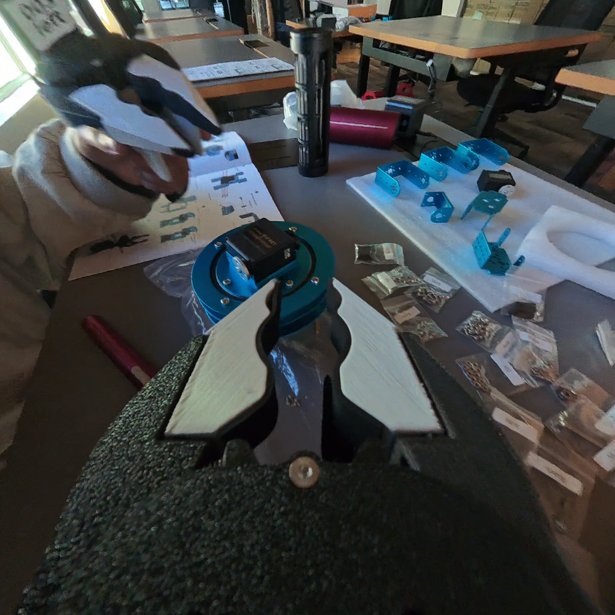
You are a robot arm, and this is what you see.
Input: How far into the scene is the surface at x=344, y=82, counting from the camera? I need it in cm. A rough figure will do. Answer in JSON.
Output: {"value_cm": 58}
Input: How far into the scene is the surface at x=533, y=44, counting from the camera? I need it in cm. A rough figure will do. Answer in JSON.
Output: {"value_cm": 114}
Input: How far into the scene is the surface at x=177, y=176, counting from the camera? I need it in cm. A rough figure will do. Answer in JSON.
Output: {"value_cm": 26}
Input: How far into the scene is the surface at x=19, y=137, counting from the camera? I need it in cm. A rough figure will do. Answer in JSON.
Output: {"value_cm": 225}
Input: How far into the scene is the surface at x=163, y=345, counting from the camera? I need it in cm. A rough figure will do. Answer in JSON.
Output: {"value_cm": 26}
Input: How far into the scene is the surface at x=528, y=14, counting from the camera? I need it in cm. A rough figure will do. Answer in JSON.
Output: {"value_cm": 313}
